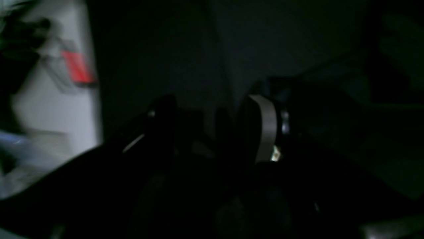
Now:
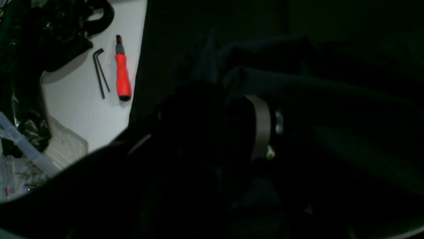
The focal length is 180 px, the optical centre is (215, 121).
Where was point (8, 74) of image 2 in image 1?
out of view
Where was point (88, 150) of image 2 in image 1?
[68, 138]
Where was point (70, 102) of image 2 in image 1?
[38, 109]
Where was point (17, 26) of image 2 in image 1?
out of view
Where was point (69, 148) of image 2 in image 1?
[52, 144]
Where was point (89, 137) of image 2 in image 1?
[65, 128]
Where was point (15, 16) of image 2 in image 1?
out of view
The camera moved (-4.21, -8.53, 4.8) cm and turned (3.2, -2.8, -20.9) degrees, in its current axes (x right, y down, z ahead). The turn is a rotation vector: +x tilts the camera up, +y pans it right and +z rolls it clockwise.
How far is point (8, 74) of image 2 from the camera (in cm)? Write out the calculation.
In image 1: out of view, so can't triangulate
Depth: about 26.9 cm
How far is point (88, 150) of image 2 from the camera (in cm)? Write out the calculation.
In image 1: (68, 138)
Lens distortion: small
Corrected for the turn = (68, 138) rotated by (-3.2, 2.8, 20.9) degrees = (84, 97)
Parallax in y = 97 - 150 = -53 px
Pixels from centre = 97 - 121 = -24 px
Depth = (focal length * move down - pixels from centre * move ahead) / parallax = (180 * (-8.53) - (-24) * 4.8) / (-53) = (-1535.4 - (-115.2)) / (-53) = -1420.2 / (-53) = 26.8 cm
